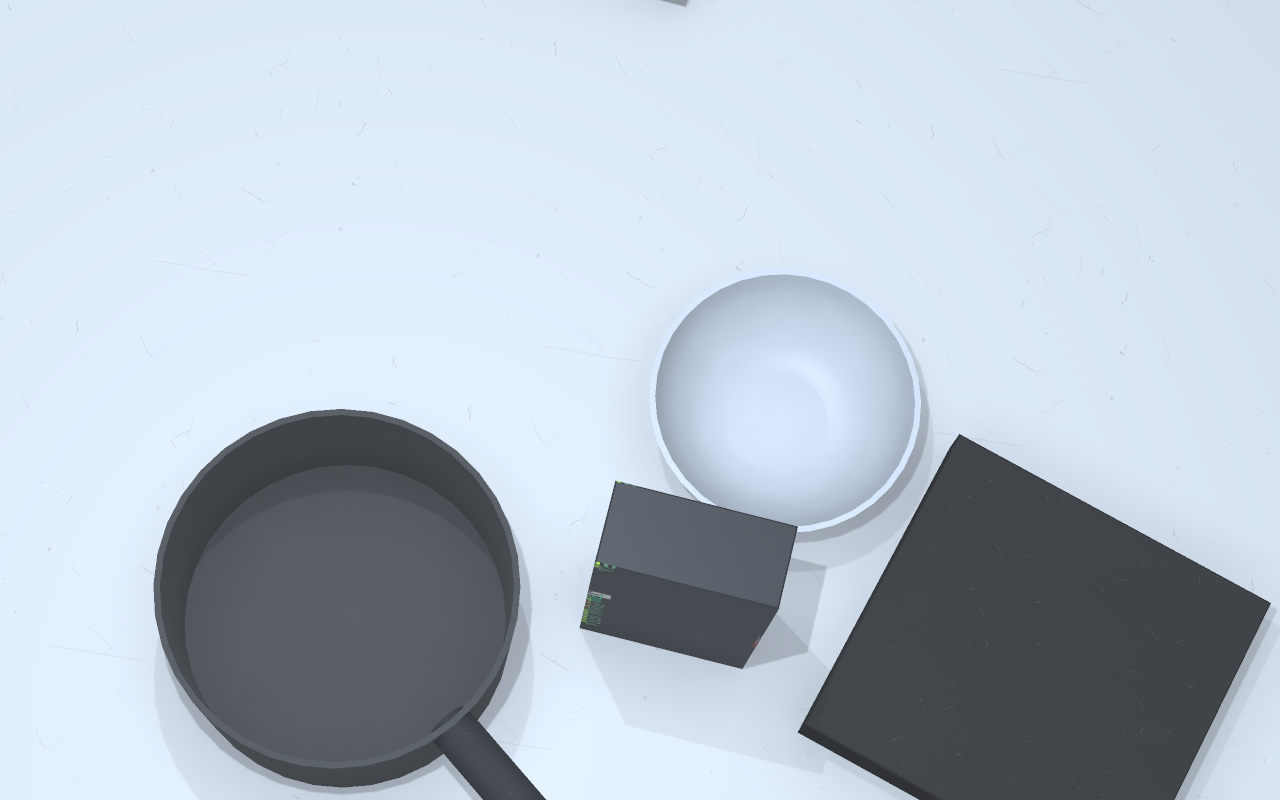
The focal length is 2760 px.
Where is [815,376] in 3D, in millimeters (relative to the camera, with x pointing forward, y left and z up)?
(1417, -90, 12)

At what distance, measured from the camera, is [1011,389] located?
142.7cm

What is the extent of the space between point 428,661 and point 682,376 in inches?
7.57

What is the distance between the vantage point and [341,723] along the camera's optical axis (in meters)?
1.357

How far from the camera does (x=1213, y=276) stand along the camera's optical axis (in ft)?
4.755

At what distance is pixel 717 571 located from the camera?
1.223 meters

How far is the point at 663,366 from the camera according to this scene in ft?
4.523

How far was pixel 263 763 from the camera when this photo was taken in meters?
1.325

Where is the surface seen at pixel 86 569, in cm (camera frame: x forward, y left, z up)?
(137.3, 27.6, -8.4)

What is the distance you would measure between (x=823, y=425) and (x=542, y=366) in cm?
14.7

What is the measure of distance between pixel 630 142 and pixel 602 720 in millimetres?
305

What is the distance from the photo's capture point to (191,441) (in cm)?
139.3

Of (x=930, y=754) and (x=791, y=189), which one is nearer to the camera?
(x=930, y=754)

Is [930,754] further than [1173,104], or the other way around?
[1173,104]

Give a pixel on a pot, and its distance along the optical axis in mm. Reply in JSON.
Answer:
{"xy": [343, 602], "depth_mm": 1373}

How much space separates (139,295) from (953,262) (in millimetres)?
422

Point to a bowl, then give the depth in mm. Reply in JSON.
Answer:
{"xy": [785, 398], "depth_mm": 1414}

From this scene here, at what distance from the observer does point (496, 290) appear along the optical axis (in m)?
1.423
